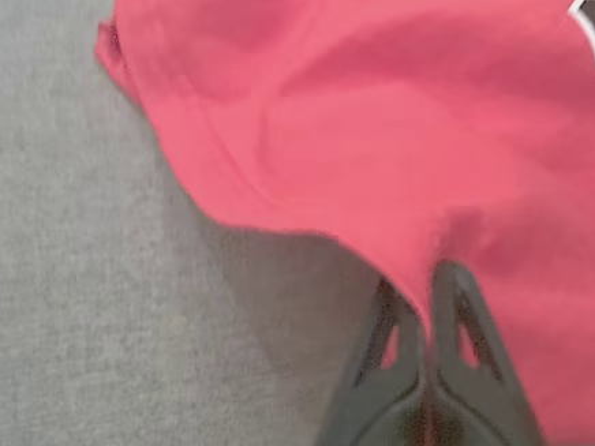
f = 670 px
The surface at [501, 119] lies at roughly 19.9 cm from the camera.
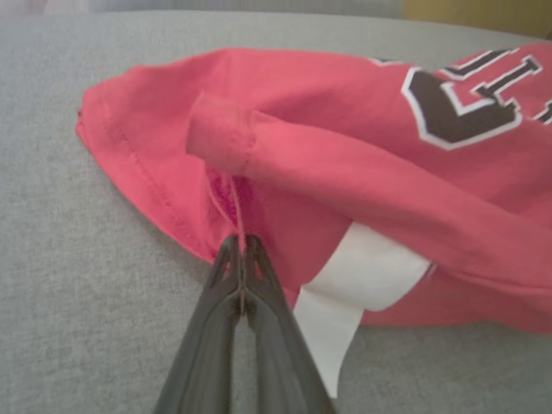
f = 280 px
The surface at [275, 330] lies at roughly 6.6 cm from the camera.
